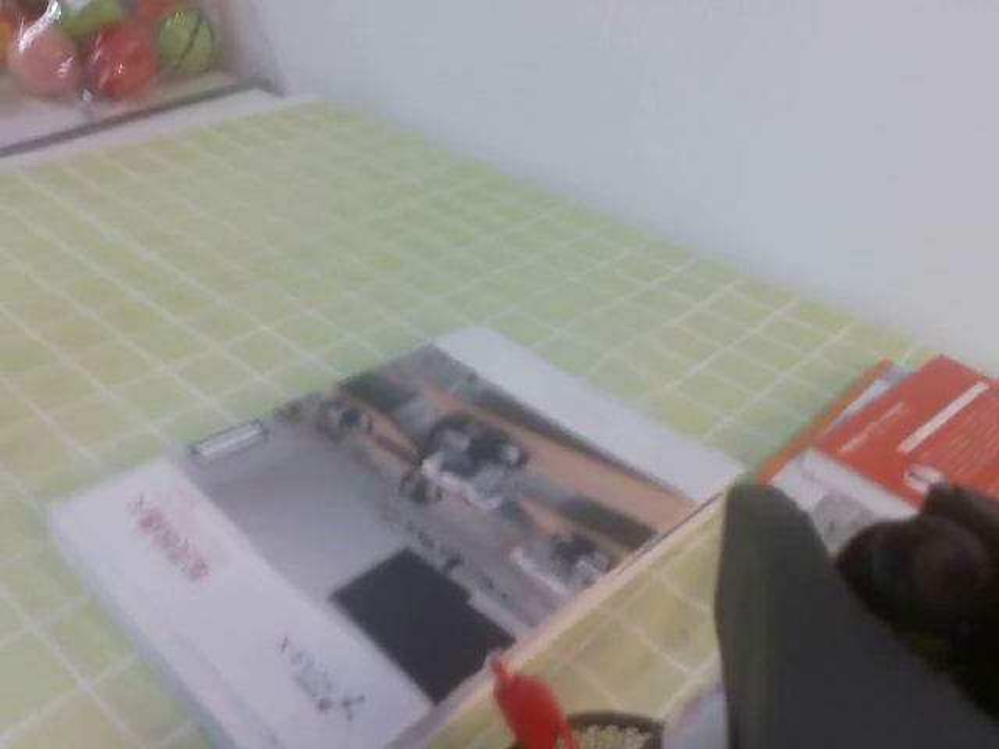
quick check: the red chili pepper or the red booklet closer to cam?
The nearer to the camera, of the red chili pepper and the red booklet, is the red chili pepper.
